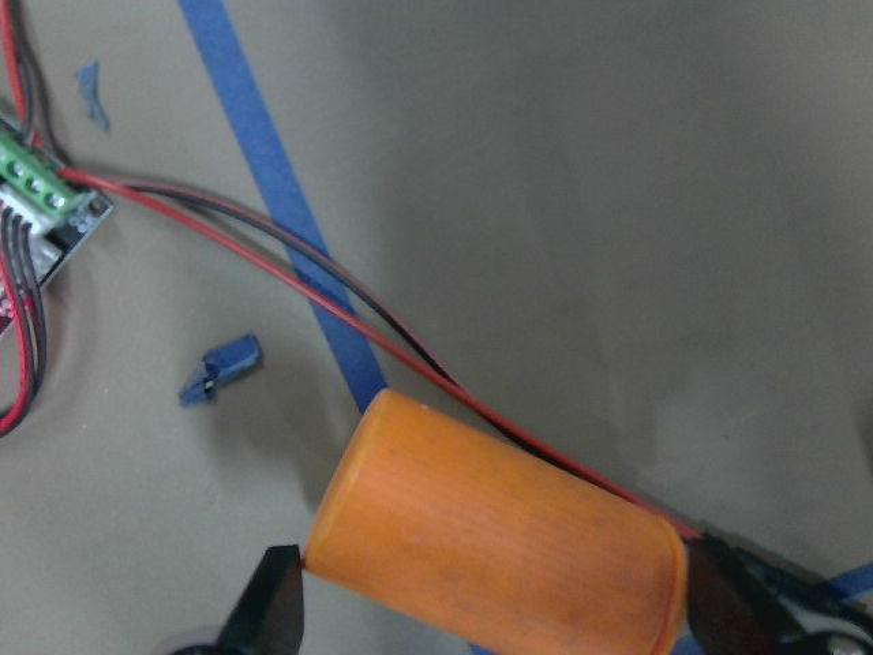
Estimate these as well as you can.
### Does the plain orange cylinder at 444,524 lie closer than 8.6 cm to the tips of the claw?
yes

